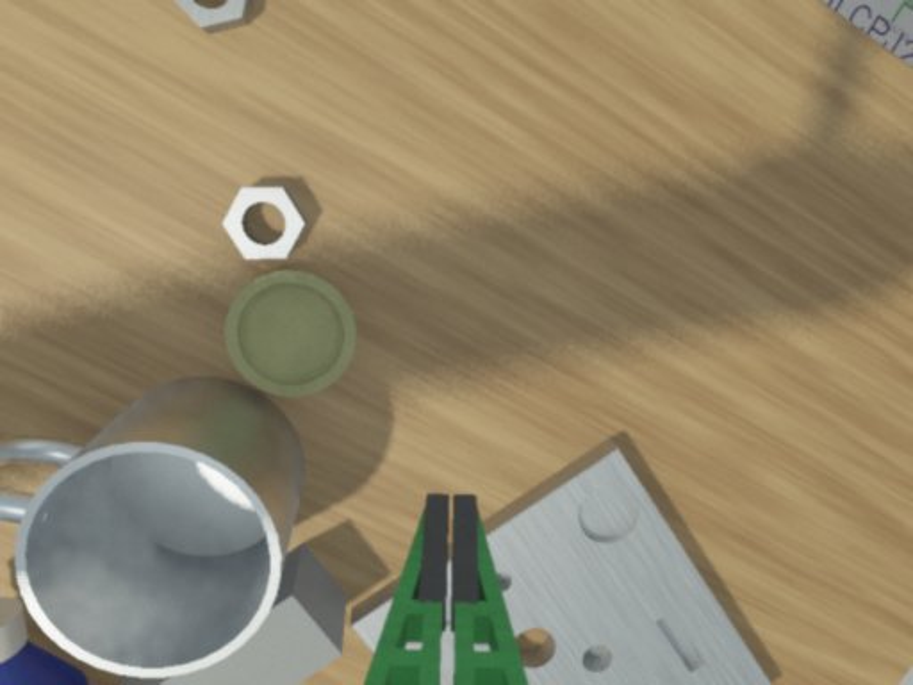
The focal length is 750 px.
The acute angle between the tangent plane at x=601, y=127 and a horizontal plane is 0°.
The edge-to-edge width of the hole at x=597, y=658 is 14 mm.
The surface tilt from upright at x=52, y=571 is 0°.
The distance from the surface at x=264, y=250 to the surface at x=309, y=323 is 35 mm.
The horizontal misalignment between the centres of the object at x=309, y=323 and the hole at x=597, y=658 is 195 mm.
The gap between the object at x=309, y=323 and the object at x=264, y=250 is 5 mm.
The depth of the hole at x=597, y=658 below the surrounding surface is 9 mm.
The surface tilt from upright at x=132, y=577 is 0°.
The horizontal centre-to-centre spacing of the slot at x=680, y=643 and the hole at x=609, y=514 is 73 mm.
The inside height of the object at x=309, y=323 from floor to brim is 6 mm.
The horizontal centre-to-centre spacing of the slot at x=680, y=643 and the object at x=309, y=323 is 218 mm.
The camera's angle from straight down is 13°.
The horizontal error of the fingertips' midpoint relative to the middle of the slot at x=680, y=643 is 172 mm.
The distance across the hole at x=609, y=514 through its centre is 27 mm.
